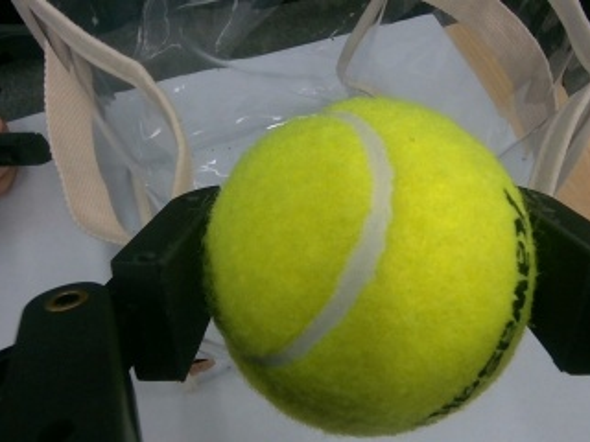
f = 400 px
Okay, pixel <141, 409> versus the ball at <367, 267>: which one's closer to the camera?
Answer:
The ball at <367, 267>.
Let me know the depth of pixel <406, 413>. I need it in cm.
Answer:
7 centimeters.
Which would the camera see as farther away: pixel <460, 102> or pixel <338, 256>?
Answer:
Pixel <460, 102>.
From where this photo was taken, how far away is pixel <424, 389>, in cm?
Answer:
6 centimeters.
